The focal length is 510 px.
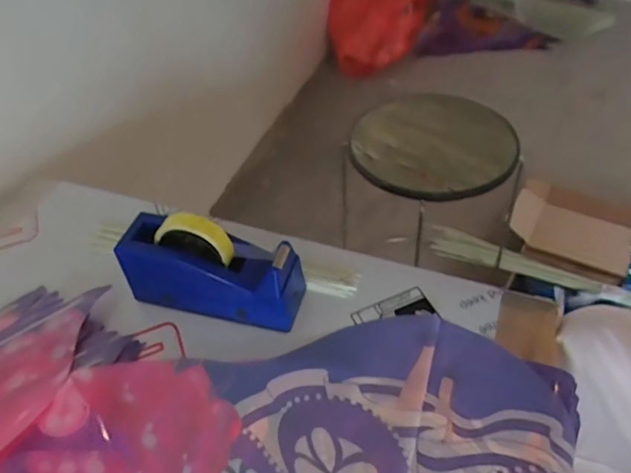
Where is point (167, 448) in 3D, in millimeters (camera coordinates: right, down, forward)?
(-146, 209, 507)

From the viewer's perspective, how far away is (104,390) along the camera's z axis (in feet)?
1.751

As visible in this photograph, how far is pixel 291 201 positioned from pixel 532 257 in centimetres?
82.6

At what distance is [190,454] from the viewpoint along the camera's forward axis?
503mm

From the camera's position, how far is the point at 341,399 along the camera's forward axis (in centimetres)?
53.4

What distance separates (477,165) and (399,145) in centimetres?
15.0

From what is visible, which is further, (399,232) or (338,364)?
(399,232)

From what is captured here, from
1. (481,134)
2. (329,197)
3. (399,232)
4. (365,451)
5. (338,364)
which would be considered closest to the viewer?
(365,451)

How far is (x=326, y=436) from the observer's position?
1.671 ft

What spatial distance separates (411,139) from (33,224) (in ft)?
2.139

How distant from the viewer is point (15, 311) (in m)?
0.631

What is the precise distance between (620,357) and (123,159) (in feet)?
6.302

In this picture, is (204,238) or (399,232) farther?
(399,232)

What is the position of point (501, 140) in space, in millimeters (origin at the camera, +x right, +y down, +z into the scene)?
(318, -163, 878)

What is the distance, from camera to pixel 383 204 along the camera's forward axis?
1.294m

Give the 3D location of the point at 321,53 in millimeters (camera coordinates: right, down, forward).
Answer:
(26, -752, 2115)

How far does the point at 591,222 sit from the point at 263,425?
1.435 meters

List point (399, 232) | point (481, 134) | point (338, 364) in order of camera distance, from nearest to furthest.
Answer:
point (338, 364), point (481, 134), point (399, 232)

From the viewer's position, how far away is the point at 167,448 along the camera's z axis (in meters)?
0.506

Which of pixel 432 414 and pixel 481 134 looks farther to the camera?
pixel 481 134

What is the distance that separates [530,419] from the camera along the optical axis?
1.648 ft

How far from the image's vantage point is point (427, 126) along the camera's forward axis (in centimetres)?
94.7

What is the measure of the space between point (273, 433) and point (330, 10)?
1.812 m
